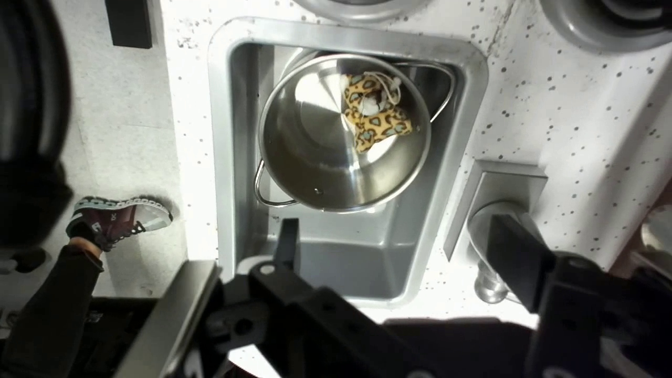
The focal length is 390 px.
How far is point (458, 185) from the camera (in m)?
0.304
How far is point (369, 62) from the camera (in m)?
0.254
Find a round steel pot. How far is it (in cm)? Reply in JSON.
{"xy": [339, 180], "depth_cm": 31.3}
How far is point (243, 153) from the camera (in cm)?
28.2
